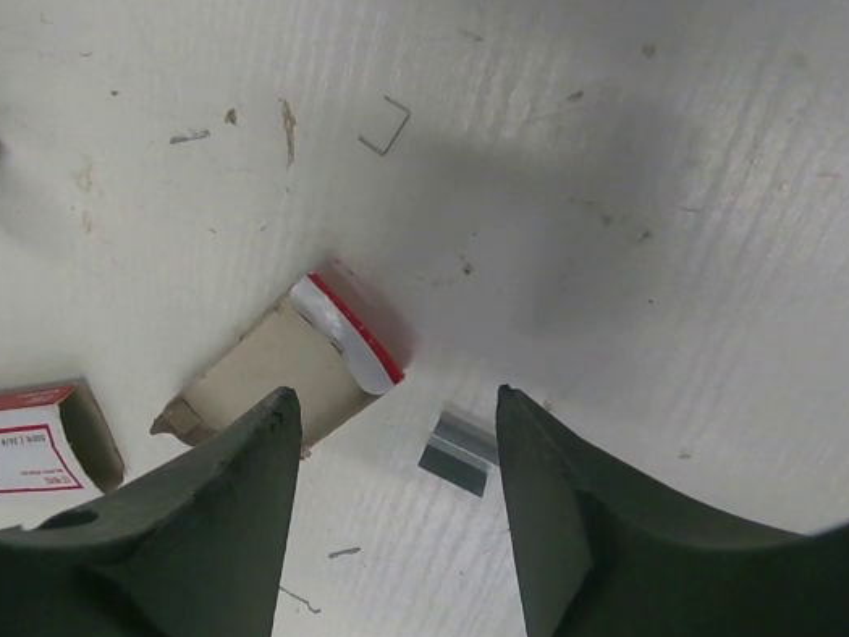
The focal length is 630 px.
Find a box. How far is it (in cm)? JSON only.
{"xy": [34, 443], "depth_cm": 20.5}
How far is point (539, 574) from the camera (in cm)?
10.5
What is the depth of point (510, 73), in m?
0.140
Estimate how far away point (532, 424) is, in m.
0.116
